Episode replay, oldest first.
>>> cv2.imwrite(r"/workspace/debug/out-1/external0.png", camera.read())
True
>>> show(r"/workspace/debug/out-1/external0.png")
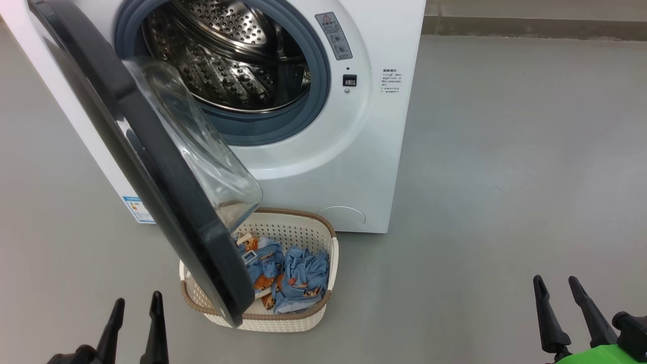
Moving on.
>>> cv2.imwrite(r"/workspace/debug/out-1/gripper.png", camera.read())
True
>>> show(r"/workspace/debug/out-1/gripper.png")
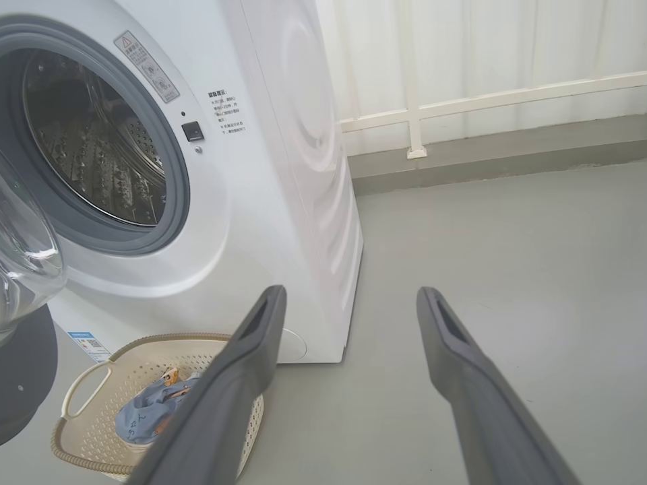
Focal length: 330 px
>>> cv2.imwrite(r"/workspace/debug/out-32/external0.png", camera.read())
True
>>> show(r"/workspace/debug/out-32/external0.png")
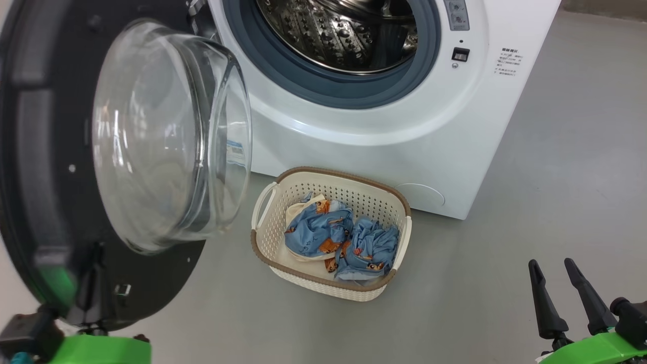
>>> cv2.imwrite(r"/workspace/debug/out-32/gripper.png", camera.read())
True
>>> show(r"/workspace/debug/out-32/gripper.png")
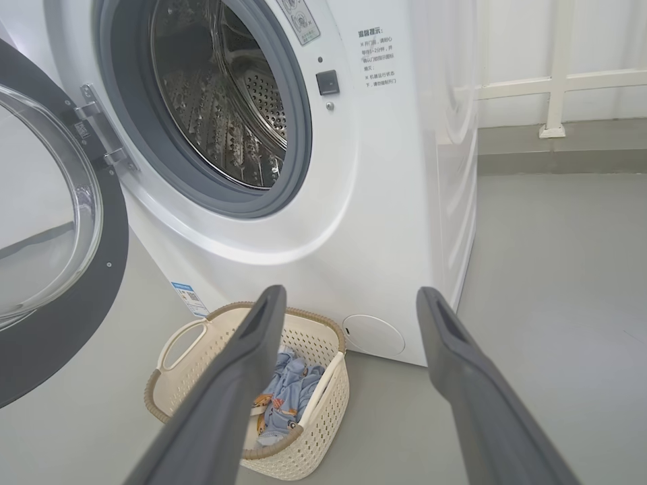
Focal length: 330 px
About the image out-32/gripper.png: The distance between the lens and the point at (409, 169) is 13.9 inches.
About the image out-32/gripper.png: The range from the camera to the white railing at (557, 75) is 38.9 inches.
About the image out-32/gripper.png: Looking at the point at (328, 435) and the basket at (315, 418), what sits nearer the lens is the basket at (315, 418).
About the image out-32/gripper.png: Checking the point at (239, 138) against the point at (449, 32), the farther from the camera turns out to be the point at (239, 138).
